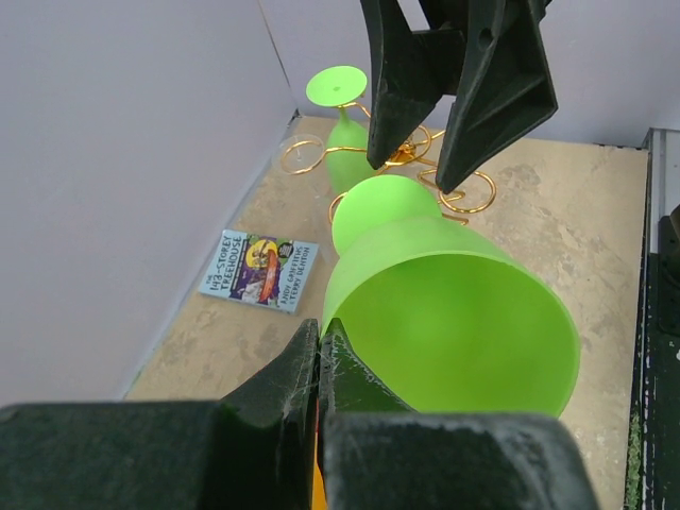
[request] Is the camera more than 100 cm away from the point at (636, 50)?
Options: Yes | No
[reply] No
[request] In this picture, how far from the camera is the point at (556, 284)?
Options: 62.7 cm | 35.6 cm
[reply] 62.7 cm
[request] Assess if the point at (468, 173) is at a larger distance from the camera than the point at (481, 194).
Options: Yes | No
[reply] No
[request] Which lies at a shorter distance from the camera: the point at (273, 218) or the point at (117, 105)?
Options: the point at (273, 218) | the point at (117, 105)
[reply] the point at (117, 105)
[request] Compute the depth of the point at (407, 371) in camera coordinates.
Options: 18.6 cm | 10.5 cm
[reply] 18.6 cm
